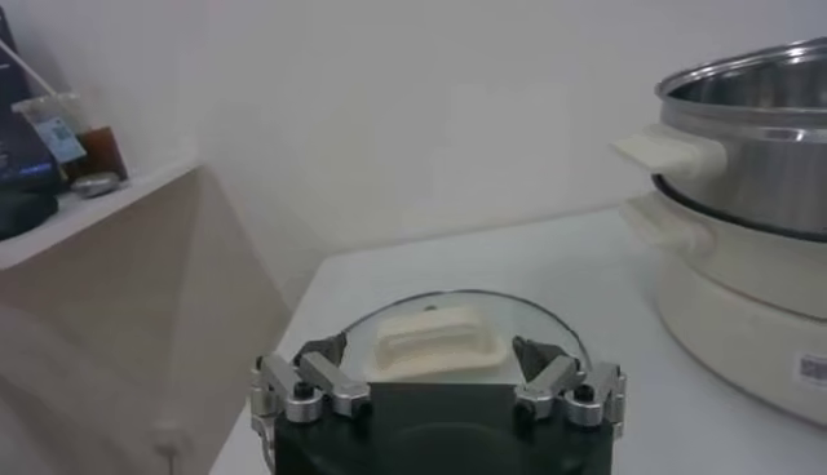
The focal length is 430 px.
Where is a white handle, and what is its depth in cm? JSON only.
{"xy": [676, 154], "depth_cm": 27.4}
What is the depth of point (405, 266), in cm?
62.7
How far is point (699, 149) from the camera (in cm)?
26.8
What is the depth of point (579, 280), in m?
0.50
